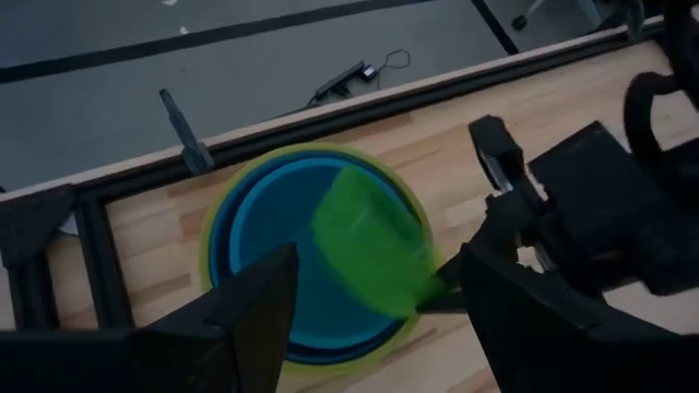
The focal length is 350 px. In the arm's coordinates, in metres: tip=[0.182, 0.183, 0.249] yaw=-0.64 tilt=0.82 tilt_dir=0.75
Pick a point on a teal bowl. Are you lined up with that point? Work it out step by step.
Teal bowl: pixel (326, 292)
Going straight down, the gripper lands at: (323, 326)
Offset right in the picture ≈ 0.001 m
Offset up in the picture ≈ 0.025 m
Picture right, in the arm's axes = (cos(yaw), sin(yaw)) = (cos(-0.64), sin(-0.64)) = (0.802, -0.597)
Picture up, in the arm's axes = (-sin(yaw), cos(yaw)) = (0.597, 0.802)
Move = offset right * picture right + offset up * picture up = 0.001 * (0.802, -0.597) + 0.025 * (0.597, 0.802) = (0.016, 0.019) m
Target = tip + move = (0.182, 0.183) + (0.016, 0.019) = (0.198, 0.202) m
Distance to move = sqrt(0.016^2 + 0.019^2) = 0.025 m
Lined up (within 0.02 m)? 0.025 >= 0.02, so no
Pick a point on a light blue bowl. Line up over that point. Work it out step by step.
Light blue bowl: pixel (279, 218)
Going straight down, the gripper lands at: (323, 326)
Offset right in the picture ≈ -0.039 m
Offset up in the picture ≈ 0.083 m
Picture right, in the arm's axes = (cos(yaw), sin(yaw)) = (cos(-0.64), sin(-0.64)) = (0.802, -0.597)
Picture up, in the arm's axes = (-sin(yaw), cos(yaw)) = (0.597, 0.802)
Move = offset right * picture right + offset up * picture up = -0.039 * (0.802, -0.597) + 0.083 * (0.597, 0.802) = (0.018, 0.090) m
Target = tip + move = (0.182, 0.183) + (0.018, 0.090) = (0.200, 0.273) m
Distance to move = sqrt(0.018^2 + 0.090^2) = 0.092 m
Lined up before the move (within 0.02 m)? 0.092 >= 0.02, so no
